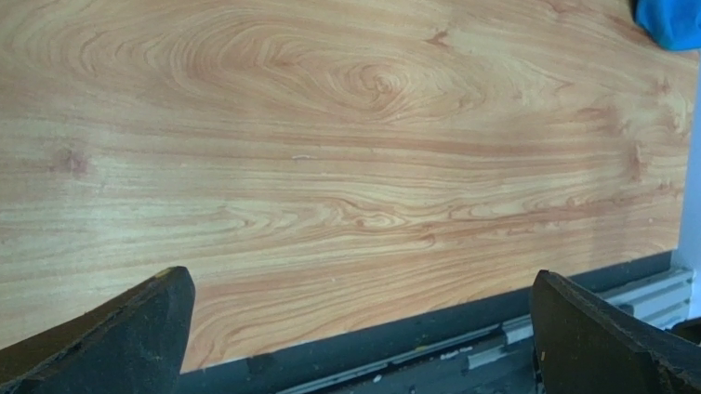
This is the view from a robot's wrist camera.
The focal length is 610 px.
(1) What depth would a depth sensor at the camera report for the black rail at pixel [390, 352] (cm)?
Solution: 45.0 cm
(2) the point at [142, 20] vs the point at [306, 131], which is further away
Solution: the point at [306, 131]
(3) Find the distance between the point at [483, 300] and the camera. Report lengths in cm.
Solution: 51.6 cm
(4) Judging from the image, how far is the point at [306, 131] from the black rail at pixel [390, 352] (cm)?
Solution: 18.7 cm
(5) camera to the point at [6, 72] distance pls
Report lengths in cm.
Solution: 25.7 cm
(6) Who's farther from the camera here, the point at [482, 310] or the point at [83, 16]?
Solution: the point at [482, 310]
